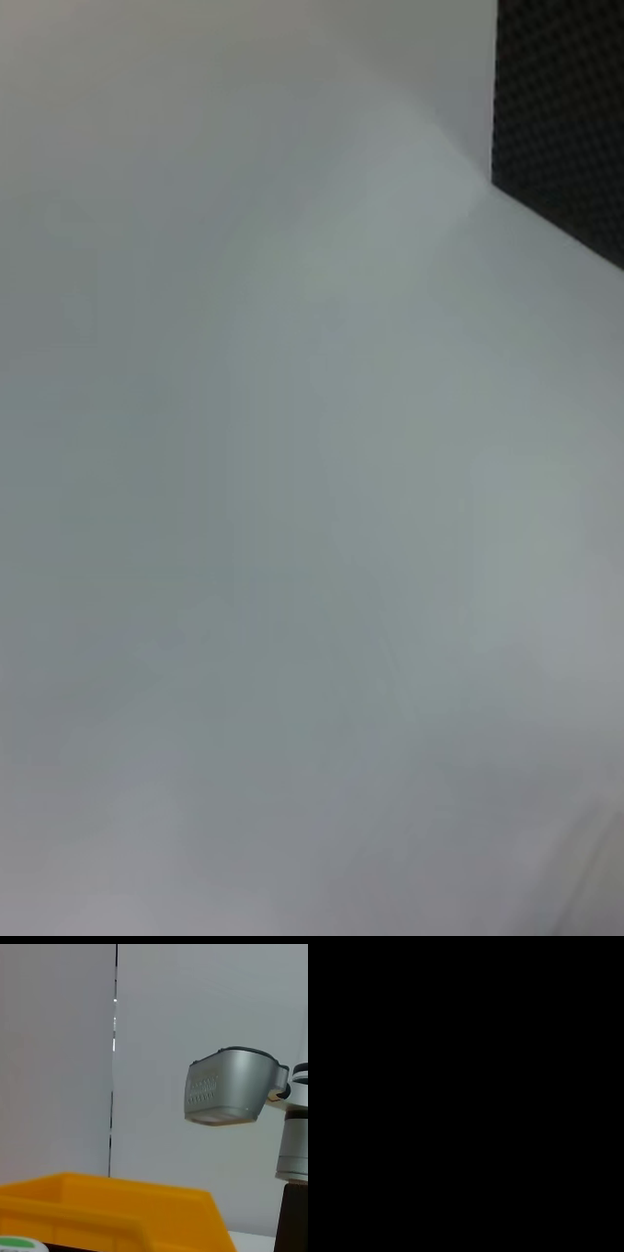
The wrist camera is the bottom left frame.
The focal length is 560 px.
The camera sees the yellow bin @ (109, 1238) at a depth of 453 millimetres.
Looking at the point at (299, 1098) and the point at (49, 946), what sits nearer the lens is the point at (299, 1098).
Comparing how far the point at (98, 1224) and the point at (227, 957) are from the camera, the farther is the point at (227, 957).
The distance of the point at (247, 1163) from the yellow bin @ (109, 1238) is about 461 millimetres.
The point at (257, 1176) is at a depth of 870 millimetres.
The point at (247, 1163) appears at a camera distance of 875 millimetres.
From where the picture was taken, the point at (186, 1002) is about 907 millimetres away.
